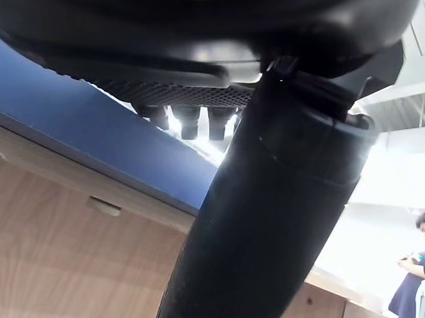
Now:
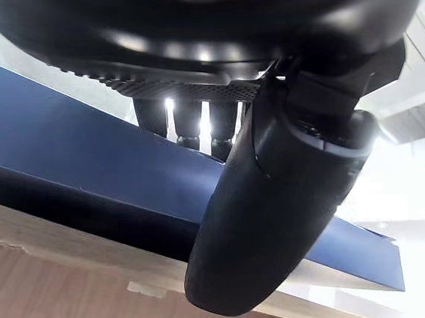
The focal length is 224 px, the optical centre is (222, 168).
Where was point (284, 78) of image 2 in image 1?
on the gripper
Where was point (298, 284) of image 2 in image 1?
hidden
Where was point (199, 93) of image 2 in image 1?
on the gripper
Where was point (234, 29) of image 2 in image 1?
on the gripper
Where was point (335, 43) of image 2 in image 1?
on the gripper
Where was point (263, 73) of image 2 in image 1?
on the gripper
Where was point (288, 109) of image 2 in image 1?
on the gripper
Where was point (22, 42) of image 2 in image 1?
on the gripper
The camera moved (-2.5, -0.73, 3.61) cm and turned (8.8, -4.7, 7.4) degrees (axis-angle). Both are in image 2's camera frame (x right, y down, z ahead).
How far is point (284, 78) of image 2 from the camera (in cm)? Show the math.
Match in image 1: it moves with the camera, so can't triangulate
Depth by eye ≈ 5.4 cm
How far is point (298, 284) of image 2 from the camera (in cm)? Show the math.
Match in image 1: hidden, so can't triangulate
Depth by eye ≈ 16.3 cm
